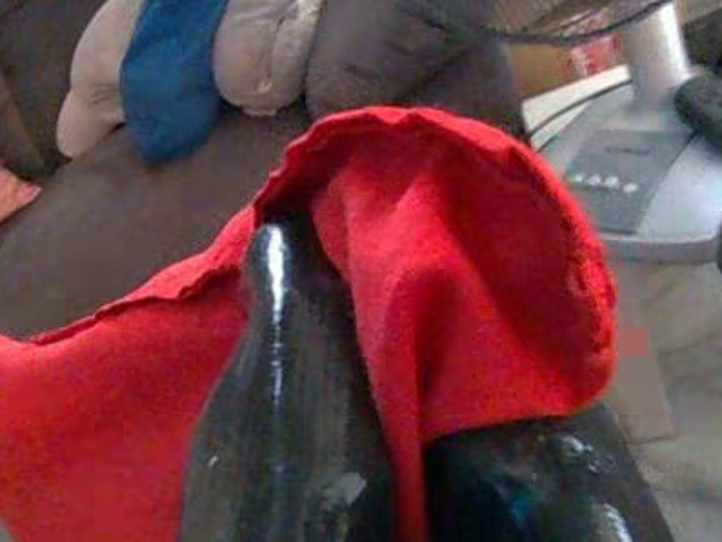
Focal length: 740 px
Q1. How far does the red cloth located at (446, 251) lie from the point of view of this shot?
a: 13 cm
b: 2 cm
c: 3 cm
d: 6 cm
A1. d

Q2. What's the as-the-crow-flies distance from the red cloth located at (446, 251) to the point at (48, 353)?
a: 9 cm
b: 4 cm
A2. a

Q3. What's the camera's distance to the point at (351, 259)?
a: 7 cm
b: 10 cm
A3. a

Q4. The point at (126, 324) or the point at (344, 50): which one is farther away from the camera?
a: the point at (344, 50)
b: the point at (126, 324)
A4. a

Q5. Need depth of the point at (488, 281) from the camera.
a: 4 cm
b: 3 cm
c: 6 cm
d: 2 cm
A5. c

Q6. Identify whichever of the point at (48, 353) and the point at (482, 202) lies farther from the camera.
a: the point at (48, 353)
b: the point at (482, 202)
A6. a

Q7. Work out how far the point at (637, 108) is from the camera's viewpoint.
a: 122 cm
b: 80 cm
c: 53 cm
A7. b

